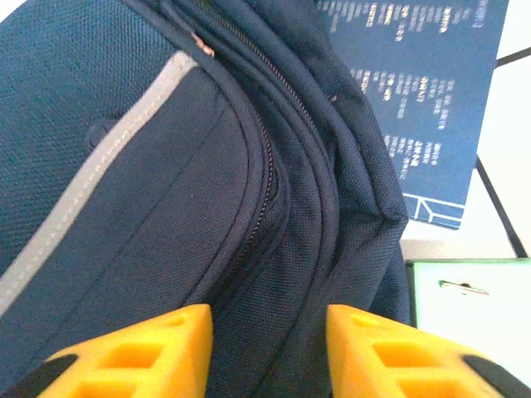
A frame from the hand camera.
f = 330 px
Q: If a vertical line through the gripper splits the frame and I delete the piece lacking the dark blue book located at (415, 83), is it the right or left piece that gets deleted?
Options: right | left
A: left
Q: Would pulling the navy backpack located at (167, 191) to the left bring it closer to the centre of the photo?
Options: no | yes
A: no
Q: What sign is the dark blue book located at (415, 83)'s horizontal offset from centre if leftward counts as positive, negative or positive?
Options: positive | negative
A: negative
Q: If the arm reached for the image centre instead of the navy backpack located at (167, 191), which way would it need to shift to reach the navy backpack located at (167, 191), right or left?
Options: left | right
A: left
